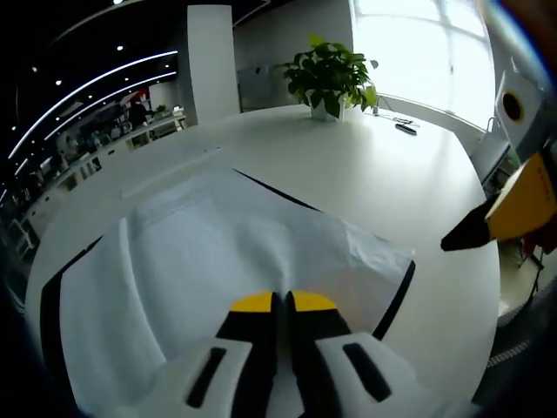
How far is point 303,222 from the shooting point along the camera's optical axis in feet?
0.584

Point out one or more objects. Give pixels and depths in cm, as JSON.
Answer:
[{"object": "white page", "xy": [260, 235], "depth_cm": 16.9}]

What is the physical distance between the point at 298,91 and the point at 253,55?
2.894 meters

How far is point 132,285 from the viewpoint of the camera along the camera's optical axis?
119 millimetres

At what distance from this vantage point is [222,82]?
219.4 centimetres

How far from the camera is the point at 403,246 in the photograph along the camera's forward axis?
0.152 m

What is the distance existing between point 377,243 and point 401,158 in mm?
295

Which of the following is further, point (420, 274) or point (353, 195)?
point (353, 195)

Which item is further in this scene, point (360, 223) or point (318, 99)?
point (318, 99)

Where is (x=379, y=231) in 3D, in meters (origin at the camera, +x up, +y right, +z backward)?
(-0.023, 0.105, -0.173)

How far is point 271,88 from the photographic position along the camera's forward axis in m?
2.558

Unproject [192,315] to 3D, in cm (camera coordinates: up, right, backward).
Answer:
(-7.7, -6.4, -10.5)

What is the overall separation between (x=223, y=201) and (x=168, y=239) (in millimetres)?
84

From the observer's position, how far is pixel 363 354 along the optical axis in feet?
0.146

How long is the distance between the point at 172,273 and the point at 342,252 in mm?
148

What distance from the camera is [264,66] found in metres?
2.365

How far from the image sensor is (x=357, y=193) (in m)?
0.229

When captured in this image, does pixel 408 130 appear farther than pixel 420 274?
Yes
